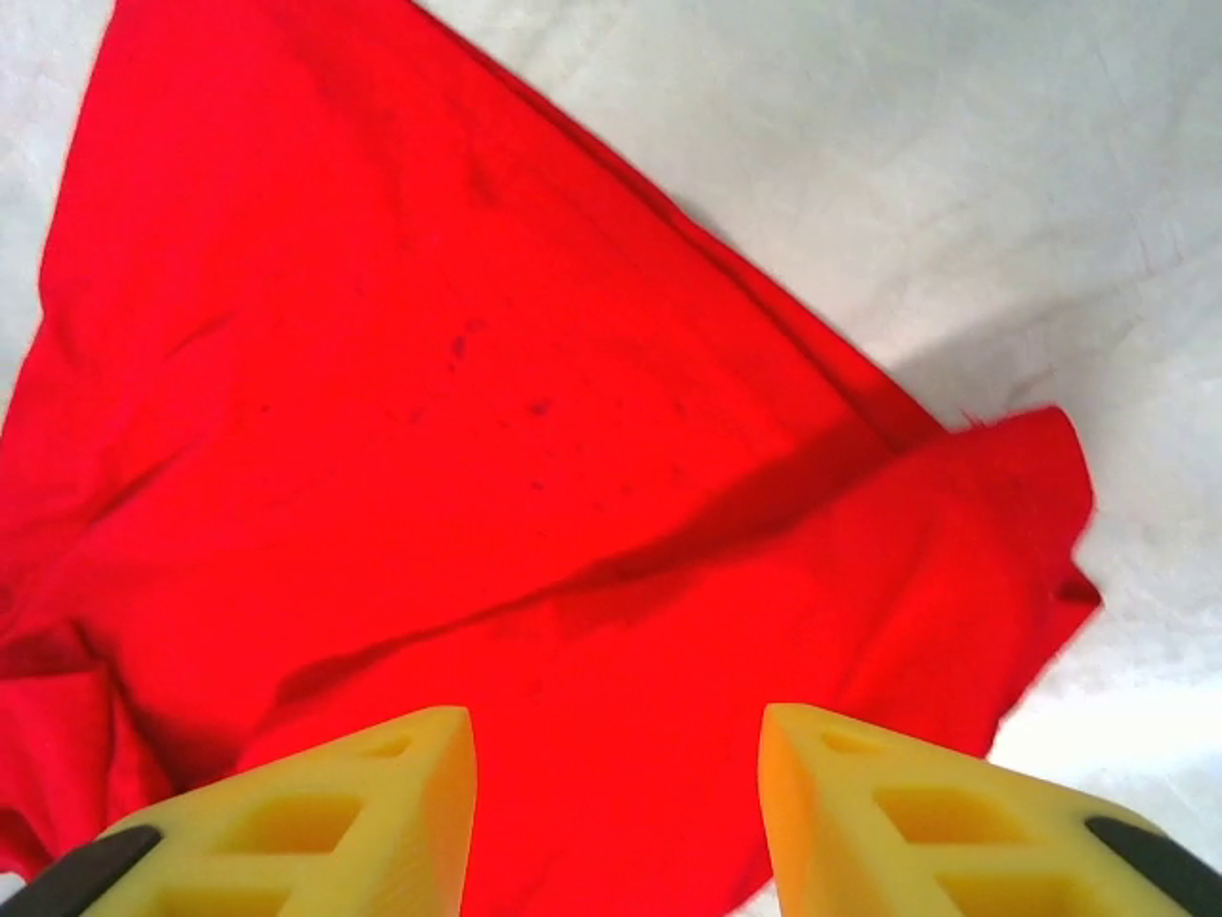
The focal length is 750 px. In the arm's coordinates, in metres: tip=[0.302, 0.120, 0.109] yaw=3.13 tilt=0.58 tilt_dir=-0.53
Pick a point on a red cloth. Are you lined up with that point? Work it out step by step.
Red cloth: pixel (401, 415)
Going straight down, the gripper lands at: (792, 568)
Error right in the image ≈ -0.127 m
Error up in the image ≈ 0.025 m
Image right, in the arm's axes = (cos(yaw), sin(yaw)) = (cos(3.13), sin(3.13)) = (-1.000, 0.012)
Image up, in the arm's axes = (-sin(yaw), cos(yaw)) = (-0.012, -1.000)
Move = error right × image right + error up × image up = -0.127 × (-1.000, 0.012) + 0.025 × (-0.012, -1.000) = (0.127, -0.027) m
New position = tip + move = (0.302, 0.120) + (0.127, -0.027) = (0.429, 0.093) m
Distance to move = √(0.127² + (-0.027)²) = 0.130 m
Lined up (within 0.02 m)? 0.130 ≥ 0.02, so no
